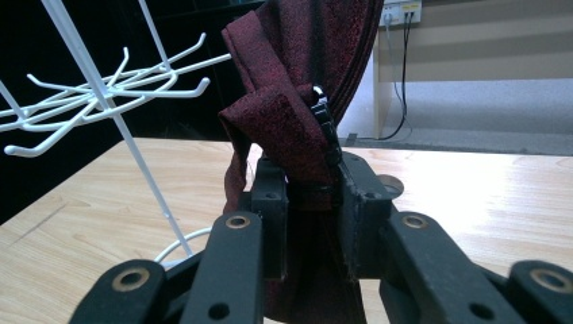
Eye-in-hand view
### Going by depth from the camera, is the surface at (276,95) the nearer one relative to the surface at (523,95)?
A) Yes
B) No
A

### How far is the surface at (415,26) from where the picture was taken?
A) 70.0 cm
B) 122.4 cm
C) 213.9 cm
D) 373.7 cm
B

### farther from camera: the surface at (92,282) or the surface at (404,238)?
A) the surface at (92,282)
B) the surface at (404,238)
A

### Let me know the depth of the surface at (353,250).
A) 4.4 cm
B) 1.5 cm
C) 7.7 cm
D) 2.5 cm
C

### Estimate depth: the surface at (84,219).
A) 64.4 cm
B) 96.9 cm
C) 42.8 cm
C

